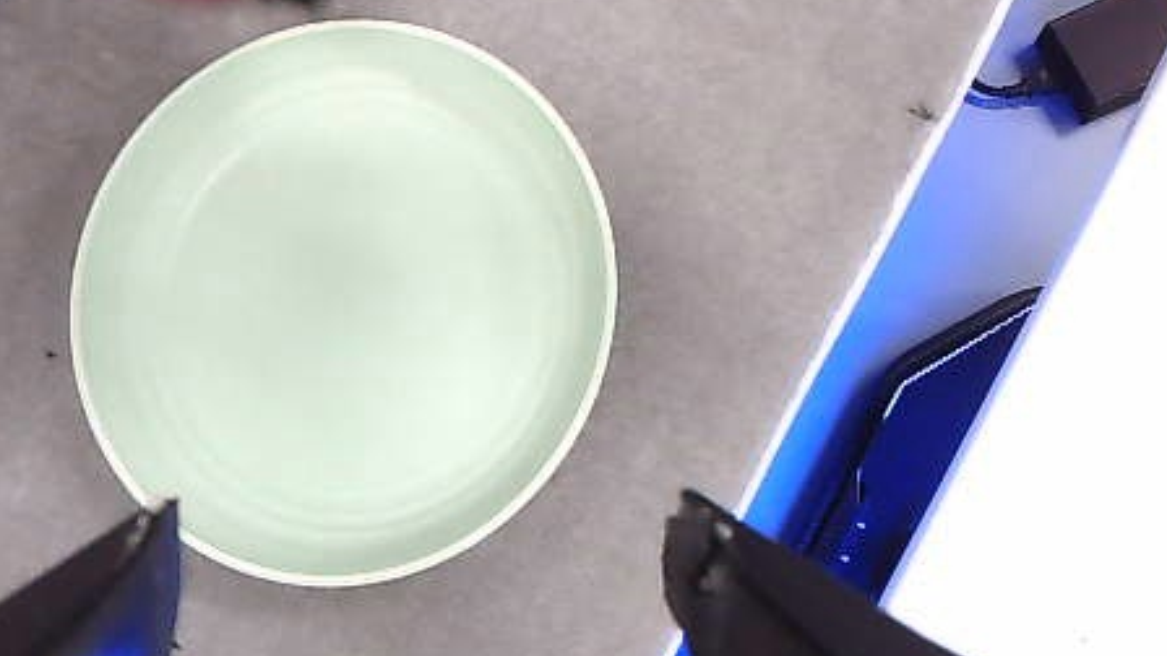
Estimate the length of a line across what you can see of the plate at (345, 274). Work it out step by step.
Real size ≈ 19.6 cm
Edges: (147, 122), (543, 481)
Apparent size = √((543 - 147)² + (481 - 122)²) = 535 px
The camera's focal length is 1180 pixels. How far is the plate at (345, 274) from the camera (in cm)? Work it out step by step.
Distance from the camera = focal length × real size / apparent size = 1180 × 19.6 / 535 = 43.2 cm
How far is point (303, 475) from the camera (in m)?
0.42
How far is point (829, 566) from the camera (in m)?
1.01
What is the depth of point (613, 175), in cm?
42.0
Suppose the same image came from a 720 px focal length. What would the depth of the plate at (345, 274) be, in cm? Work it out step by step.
Distance from the camera = focal length × real size / apparent size = 720 × 19.6 / 535 = 26.4 cm
